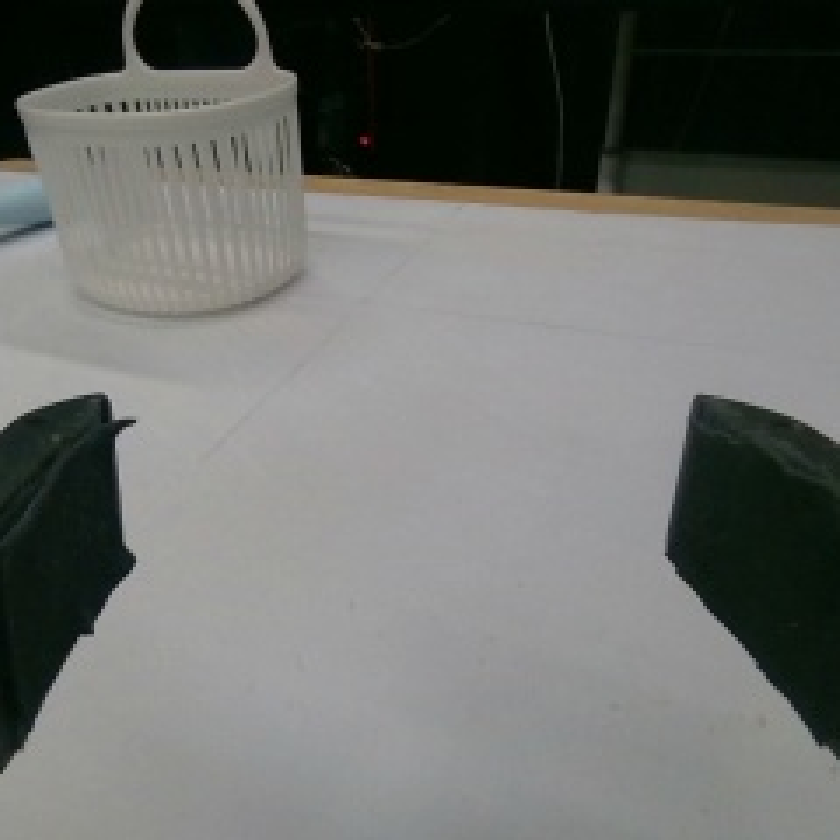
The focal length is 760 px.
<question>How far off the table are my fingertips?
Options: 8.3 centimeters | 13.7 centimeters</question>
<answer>8.3 centimeters</answer>
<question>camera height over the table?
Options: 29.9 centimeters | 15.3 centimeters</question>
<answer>15.3 centimeters</answer>
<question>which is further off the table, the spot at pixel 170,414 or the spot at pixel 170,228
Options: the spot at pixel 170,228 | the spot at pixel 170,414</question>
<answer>the spot at pixel 170,228</answer>
